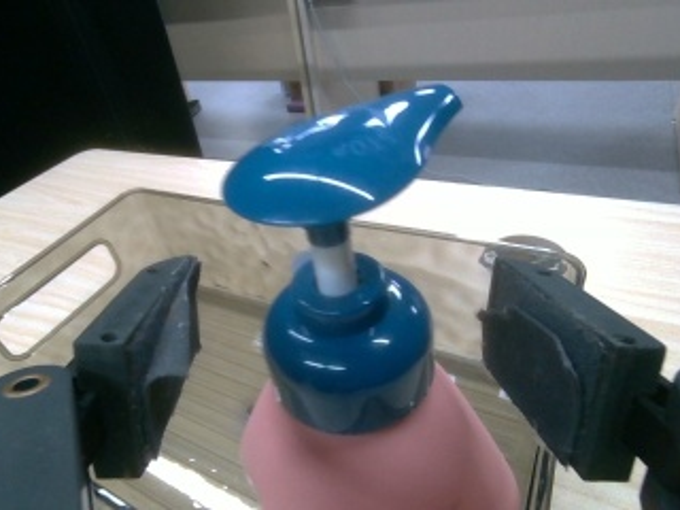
<question>How much is the distance from the surface at (277,258) to the pink pump bottle at pixel (381,423)?</question>
<answer>0.190 m</answer>
<question>The surface at (279,83): more than 1.7 m from the lens or not? (yes/no)</question>
<answer>yes</answer>
<question>Along the viewing direction, how far away is the pink pump bottle at pixel (381,423)?</question>
<answer>0.098 m</answer>
<question>How far away from the viewer does the surface at (417,145) sit?</question>
<answer>0.078 m</answer>
<question>Please report the distance between the lens and the surface at (283,94).</question>
<answer>2.566 m</answer>
<question>Out of the surface at (188,413) and the surface at (243,292), which one is the farther away?</question>
<answer>the surface at (243,292)</answer>
<question>What's the depth of the surface at (277,258) in this frame?</question>
<answer>0.279 m</answer>
<question>How far does the surface at (243,292) sit from the surface at (417,145)?</question>
<answer>0.249 m</answer>
